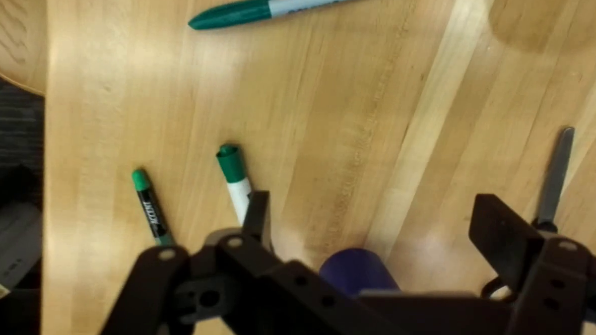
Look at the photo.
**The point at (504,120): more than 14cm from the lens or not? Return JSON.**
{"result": true}

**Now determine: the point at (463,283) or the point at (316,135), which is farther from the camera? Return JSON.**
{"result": "point at (463,283)"}

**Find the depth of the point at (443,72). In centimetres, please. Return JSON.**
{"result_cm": 27.2}

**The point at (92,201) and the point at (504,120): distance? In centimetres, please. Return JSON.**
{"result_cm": 33.1}

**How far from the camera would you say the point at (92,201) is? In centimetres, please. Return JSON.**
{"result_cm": 29.4}

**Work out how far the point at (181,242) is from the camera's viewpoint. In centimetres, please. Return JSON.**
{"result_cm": 31.3}

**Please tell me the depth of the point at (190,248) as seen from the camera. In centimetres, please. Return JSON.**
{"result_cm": 31.6}

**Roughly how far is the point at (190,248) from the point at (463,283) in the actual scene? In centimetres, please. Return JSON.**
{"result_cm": 25.9}

